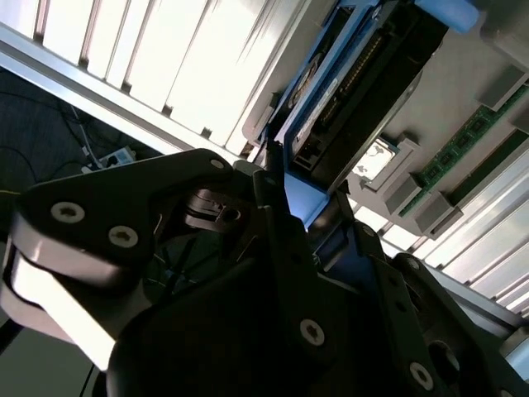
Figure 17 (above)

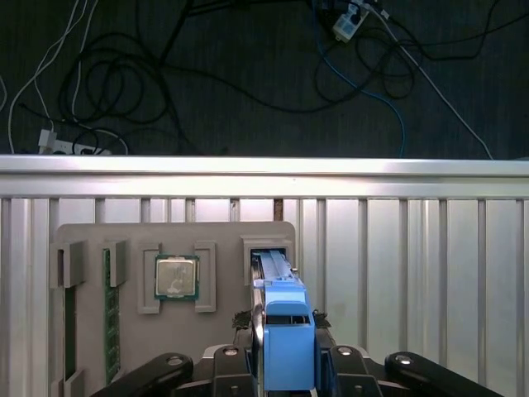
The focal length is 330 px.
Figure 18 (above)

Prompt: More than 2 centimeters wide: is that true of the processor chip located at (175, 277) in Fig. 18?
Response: yep

